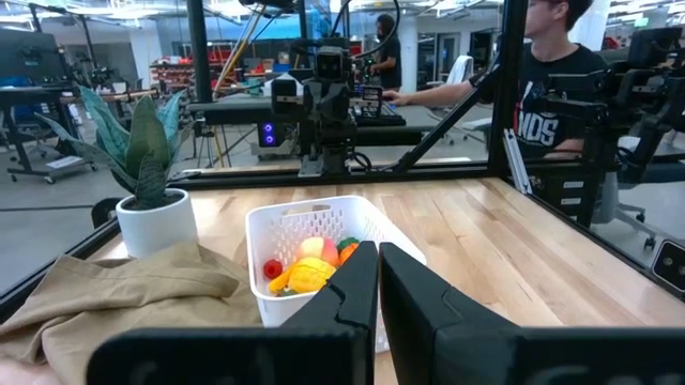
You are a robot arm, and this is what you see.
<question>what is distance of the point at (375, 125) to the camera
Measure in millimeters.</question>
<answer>1074 mm.</answer>
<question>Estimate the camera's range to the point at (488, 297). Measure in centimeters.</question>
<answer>I'd estimate 38.0 cm.</answer>
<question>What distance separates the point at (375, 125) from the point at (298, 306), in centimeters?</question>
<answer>Straight line: 87.6 cm.</answer>
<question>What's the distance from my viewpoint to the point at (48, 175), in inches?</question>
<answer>Roughly 123.2 in from the viewpoint.</answer>
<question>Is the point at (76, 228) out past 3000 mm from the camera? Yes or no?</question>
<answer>No.</answer>
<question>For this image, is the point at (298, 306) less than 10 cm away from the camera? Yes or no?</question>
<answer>No.</answer>
